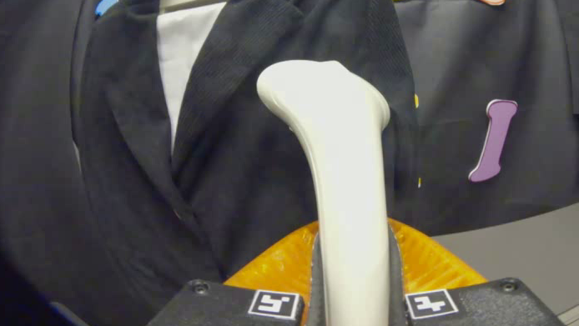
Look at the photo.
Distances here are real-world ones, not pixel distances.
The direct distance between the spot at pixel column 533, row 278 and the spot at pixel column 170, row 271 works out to 49.8 centimetres.
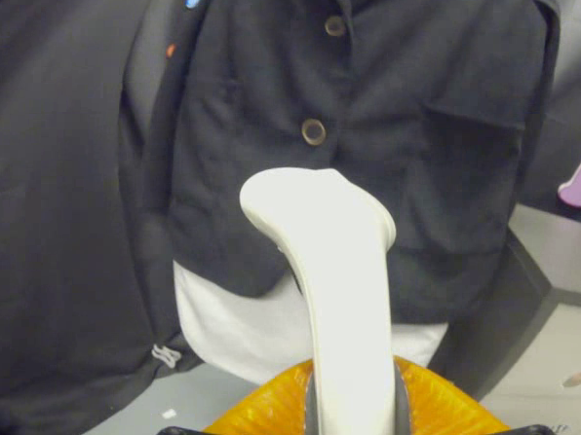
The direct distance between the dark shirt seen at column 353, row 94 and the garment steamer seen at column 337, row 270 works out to 21.3 centimetres.
